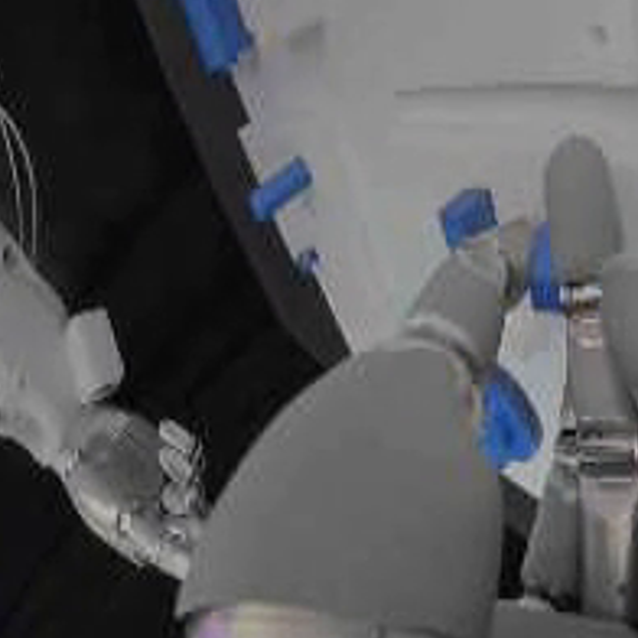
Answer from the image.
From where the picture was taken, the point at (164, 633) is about 0.979m away.
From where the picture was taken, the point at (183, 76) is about 0.549m away.
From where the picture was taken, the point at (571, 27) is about 0.087m away.
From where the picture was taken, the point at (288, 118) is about 0.286m away.
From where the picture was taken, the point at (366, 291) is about 0.311m away.
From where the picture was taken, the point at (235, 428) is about 1.307m away.
